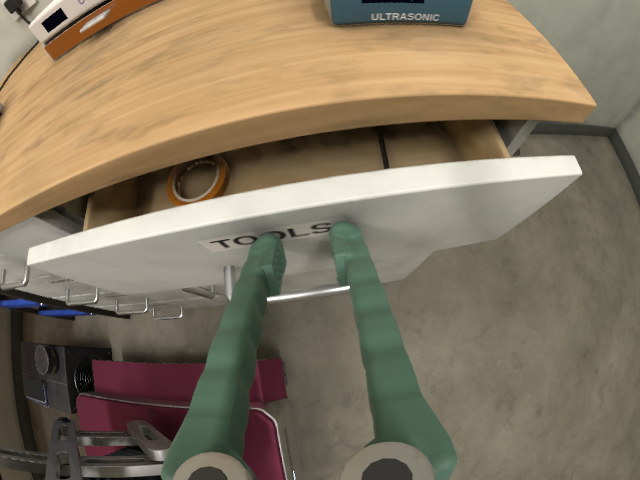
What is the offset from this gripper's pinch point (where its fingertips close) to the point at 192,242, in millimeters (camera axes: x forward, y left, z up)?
(-7, 71, 3)

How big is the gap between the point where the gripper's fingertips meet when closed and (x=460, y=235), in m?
0.148

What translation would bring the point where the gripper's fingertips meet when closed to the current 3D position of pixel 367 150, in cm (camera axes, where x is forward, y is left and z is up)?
(12.6, -5.9, 10.2)

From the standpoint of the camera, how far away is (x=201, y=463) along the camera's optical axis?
1.76 inches

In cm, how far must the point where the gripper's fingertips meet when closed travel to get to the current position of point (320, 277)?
39.2

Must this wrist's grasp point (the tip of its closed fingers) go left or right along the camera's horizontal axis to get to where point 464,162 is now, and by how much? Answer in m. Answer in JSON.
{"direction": "right", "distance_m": 0.090}

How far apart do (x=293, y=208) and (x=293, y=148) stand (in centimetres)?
18.4

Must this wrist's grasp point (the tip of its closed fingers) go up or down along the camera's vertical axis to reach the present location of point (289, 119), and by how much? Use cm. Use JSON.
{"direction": "up", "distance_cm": 6.7}

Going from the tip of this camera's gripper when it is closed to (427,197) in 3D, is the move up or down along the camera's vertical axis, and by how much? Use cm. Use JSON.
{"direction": "up", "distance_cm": 2.8}

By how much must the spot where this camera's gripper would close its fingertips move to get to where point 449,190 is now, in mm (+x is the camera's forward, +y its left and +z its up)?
(-28, -79, 32)

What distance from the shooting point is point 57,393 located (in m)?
0.548

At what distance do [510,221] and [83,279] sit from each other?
40.1 cm

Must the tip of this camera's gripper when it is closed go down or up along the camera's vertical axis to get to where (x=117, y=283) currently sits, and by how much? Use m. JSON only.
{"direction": "down", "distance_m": 0.039}

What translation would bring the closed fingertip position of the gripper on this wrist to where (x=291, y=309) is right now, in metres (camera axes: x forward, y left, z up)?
(0.657, 0.076, -0.200)

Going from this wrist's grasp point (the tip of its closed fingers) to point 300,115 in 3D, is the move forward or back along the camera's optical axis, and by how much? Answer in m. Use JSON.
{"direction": "back", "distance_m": 0.035}

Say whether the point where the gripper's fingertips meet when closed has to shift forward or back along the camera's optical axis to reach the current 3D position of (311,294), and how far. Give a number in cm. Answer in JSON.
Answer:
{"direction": "forward", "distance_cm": 3.9}

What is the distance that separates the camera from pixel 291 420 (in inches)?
24.96

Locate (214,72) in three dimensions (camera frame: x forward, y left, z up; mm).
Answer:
(148, 65, 103)

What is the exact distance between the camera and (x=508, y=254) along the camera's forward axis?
0.821 m

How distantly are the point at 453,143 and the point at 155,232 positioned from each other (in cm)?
30.5
